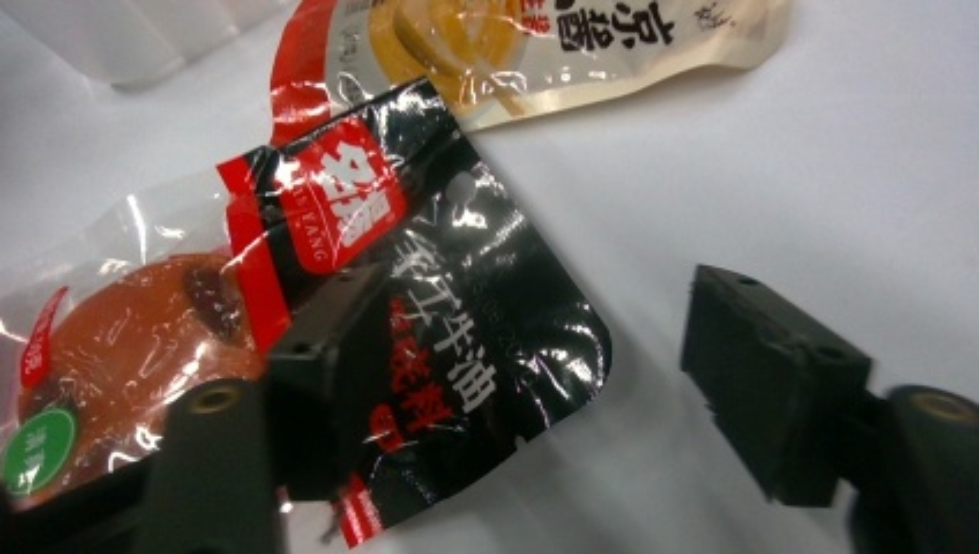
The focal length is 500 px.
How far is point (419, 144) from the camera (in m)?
0.13
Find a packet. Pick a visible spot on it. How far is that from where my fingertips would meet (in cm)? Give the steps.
Where the fingertips would meet: pixel (527, 314), depth ≈ 11.2 cm
Packet: pixel (520, 58), depth ≈ 14.9 cm
Forward = object depth - fingertip depth = 14.9 - 11.2 = 3.7 cm
Right of the fingertips ≈ 0.1 cm
Down from the fingertips ≈ -7.3 cm
Total distance = √(forward² + right² + down²) = √(3.7² + 0.1² + (-7.3)²) = 8.2 cm
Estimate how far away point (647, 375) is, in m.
0.11
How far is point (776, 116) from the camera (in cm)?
13.7
